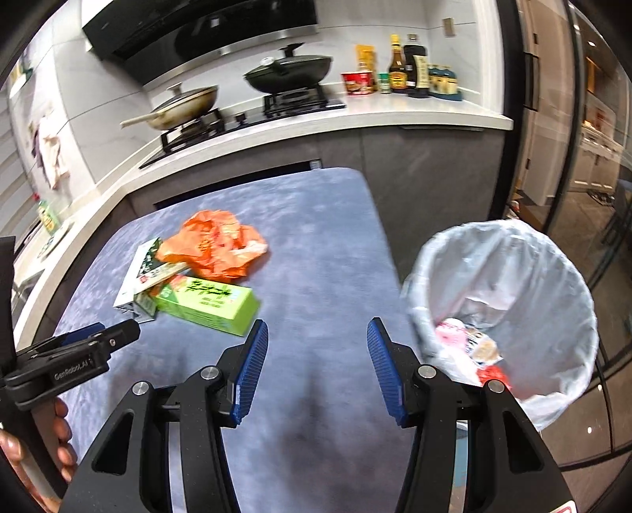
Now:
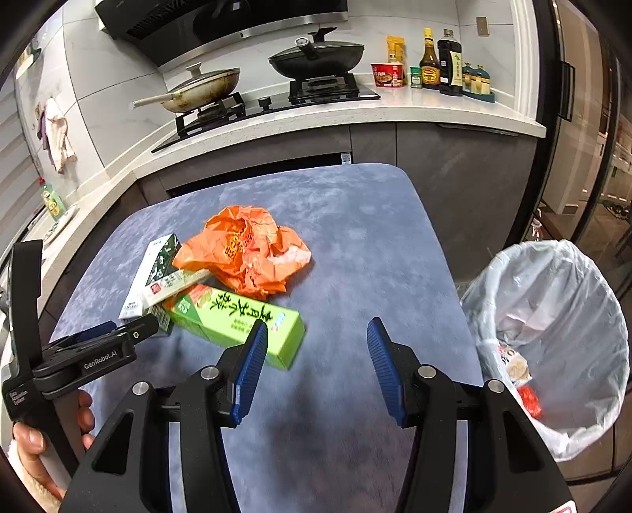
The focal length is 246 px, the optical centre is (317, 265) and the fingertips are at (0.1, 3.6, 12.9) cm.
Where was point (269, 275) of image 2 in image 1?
[230, 263]
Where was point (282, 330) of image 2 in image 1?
[236, 301]
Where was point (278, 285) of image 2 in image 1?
[238, 270]
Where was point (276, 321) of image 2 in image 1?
[232, 296]
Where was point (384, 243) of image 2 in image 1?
[330, 234]
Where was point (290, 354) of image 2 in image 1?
[244, 323]
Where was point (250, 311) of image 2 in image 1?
[215, 290]
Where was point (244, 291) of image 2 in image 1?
[211, 276]
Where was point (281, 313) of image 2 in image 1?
[237, 289]
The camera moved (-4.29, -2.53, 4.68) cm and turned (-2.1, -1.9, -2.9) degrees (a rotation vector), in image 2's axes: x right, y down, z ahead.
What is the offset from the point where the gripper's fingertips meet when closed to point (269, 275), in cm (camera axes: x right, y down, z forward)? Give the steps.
Same point in image 1: (230, 263)
Lens distortion: too large to triangulate
Depth ≈ 21.0 cm
Right of the camera = (x - centre x) * depth / focal length = (269 - 317) * 21.0 / 246 = -4.1 cm
Down from the camera = (y - centre y) * depth / focal length = (275 - 265) * 21.0 / 246 = 0.9 cm
From the fingertips = (right, down, depth) - fingertips = (-4.1, 0.9, 21.0) - (0.1, 3.6, 12.9) = (-4.2, -2.7, 8.1) cm
Would closing now pinch that exact spot? no
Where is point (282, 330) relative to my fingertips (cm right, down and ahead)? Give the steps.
Same point in image 1: (236, 301)
Lens distortion: small
With the camera's turn undone = (236, 301) rotated by (2.1, 1.9, 2.9) degrees = (244, 288)
Disparity in y = 288 - 330 = -42 px
Pixels from centre = 288 - 265 = 23 px
Depth = (focal length * move down - pixels from centre * move ahead) / disparity = (246 * (-2.53) - 23 * 4.68) / (-42) = (-622.38 - 107.64) / (-42) = -730.02 / (-42) = 17.4 cm
Right of the camera = (x - centre x) * depth / focal length = (282 - 317) * 17.4 / 246 = -2.5 cm
Down from the camera = (y - centre y) * depth / focal length = (330 - 265) * 17.4 / 246 = 4.6 cm
From the fingertips = (right, down, depth) - fingertips = (-2.5, 4.6, 17.4) - (0.1, 3.6, 12.9) = (-2.6, 1.0, 4.5) cm
Would closing now pinch that exact spot? no
